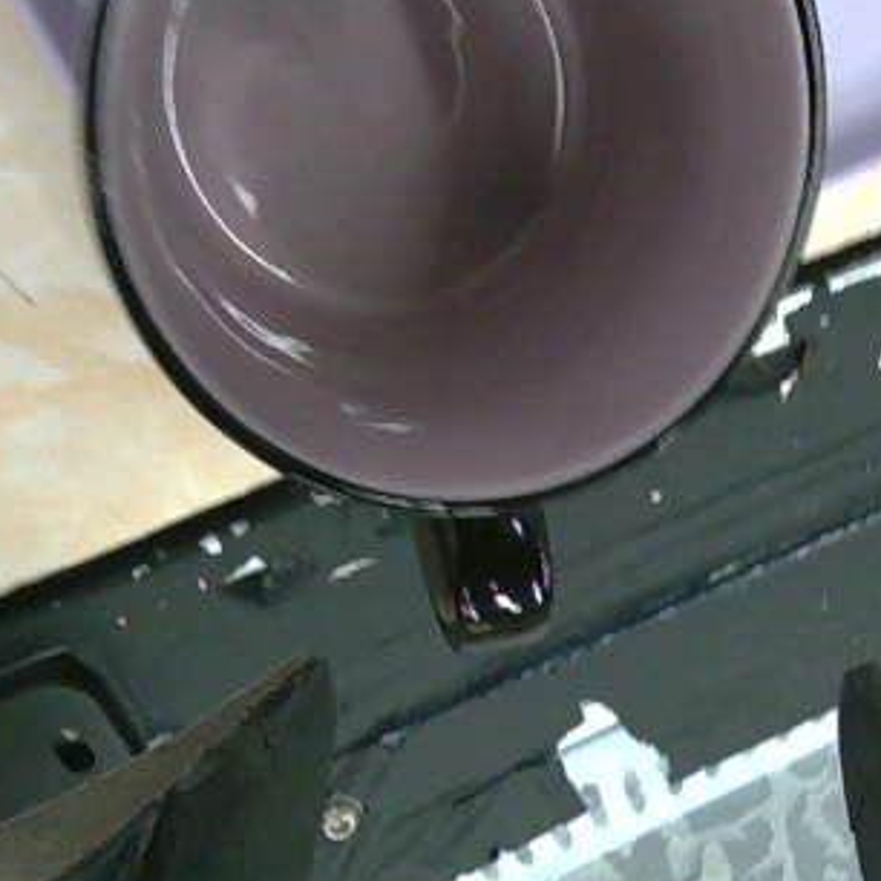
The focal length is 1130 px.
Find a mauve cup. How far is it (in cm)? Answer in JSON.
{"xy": [456, 125], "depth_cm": 19.6}
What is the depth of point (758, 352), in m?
0.255
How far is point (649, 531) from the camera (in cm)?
26.3
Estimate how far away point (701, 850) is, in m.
0.311
